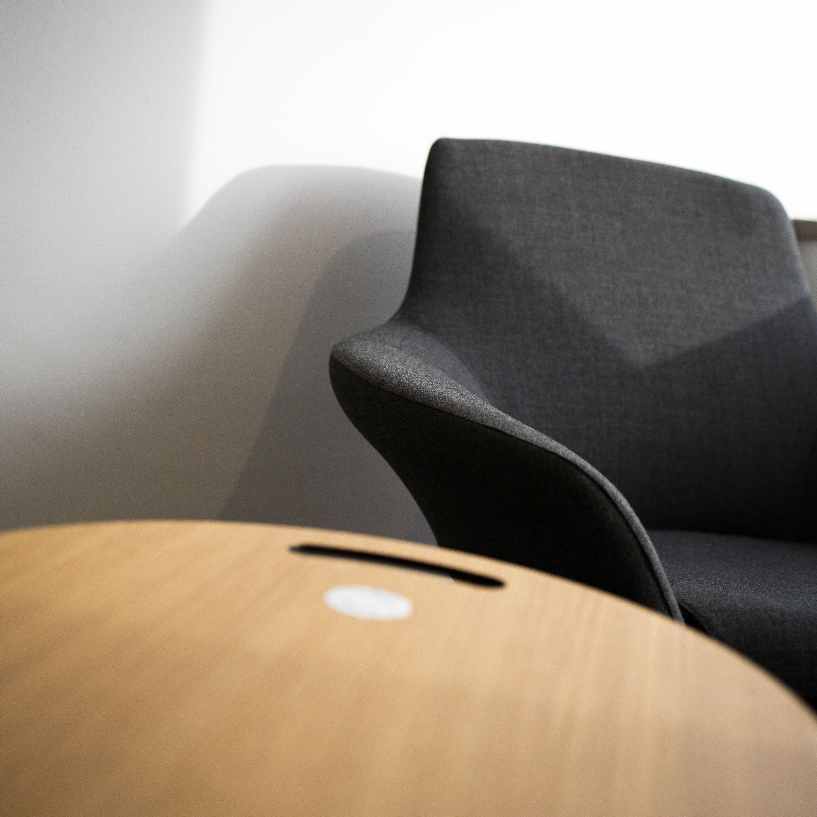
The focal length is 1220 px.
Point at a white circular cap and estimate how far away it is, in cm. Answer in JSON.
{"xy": [368, 602], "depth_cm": 83.3}
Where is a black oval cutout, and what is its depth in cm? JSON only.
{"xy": [399, 563], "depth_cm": 91.9}
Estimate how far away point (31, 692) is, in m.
0.715
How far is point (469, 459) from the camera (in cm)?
112.2
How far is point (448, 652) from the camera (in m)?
0.783
